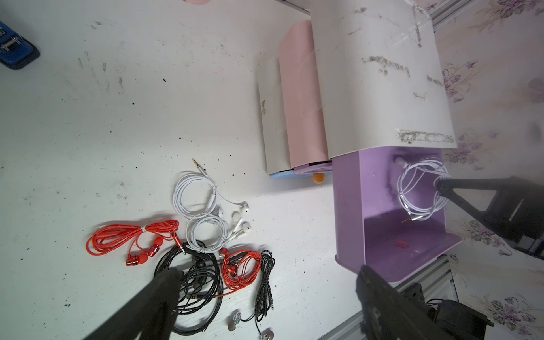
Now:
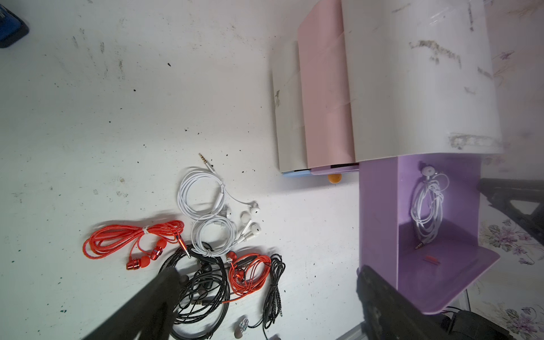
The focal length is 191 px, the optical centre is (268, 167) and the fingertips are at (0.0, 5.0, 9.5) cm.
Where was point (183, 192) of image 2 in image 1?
[178, 194]
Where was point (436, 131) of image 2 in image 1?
[387, 128]
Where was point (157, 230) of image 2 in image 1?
[154, 228]
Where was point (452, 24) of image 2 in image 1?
[399, 42]
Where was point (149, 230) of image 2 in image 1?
[147, 229]
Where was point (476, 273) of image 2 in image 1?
[438, 252]
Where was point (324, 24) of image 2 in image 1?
[298, 43]
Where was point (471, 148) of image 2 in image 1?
[421, 142]
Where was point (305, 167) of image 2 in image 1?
[288, 168]
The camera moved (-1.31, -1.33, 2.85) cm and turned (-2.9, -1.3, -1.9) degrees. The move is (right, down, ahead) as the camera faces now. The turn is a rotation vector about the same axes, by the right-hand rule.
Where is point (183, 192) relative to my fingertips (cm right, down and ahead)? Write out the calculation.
In image 1: (178, 194)
Lens distortion: small
Without the rotation = (178, 194) rotated by (2.9, 1.3, 1.9) degrees = (183, 181)
Disparity in y = 181 - 192 = -11 px
Pixels from centre = 181 - 167 = 14 px
Depth = (focal length * move down - pixels from centre * move ahead) / disparity = (191 * (-1.33) - 14 * 2.85) / (-11) = (-254.03 - 39.9) / (-11) = -293.93 / (-11) = 26.7 cm
Right of the camera = (x - centre x) * depth / focal length = (183 - 268) * 26.7 / 191 = -11.9 cm
Down from the camera = (y - centre y) * depth / focal length = (192 - 167) * 26.7 / 191 = 3.5 cm
Offset = (right, down, depth) - fingertips = (-11.9, 3.5, 26.7) - (0.0, 5.0, 9.5) = (-11.9, -1.5, 17.2) cm
Would closing now pinch that exact spot? no
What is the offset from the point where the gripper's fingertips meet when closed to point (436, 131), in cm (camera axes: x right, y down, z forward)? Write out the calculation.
In image 1: (387, 128)
Lens distortion: small
Without the rotation = (387, 128) rotated by (2.9, 1.3, 1.9) degrees = (396, 121)
Disparity in x = 396 - 436 = -40 px
Pixels from centre = 396 - 268 = 128 px
Depth = (focal length * move right - pixels from centre * move ahead) / disparity = (191 * (-1.31) - 128 * 2.85) / (-40) = (-250.21 - 364.8) / (-40) = -615.01 / (-40) = 15.4 cm
Right of the camera ~ 13.6 cm
Down from the camera ~ -2.7 cm
Offset = (right, down, depth) - fingertips = (13.6, -2.7, 15.4) - (0.0, 5.0, 9.5) = (13.6, -7.7, 5.9) cm
Would closing now pinch that exact spot? no
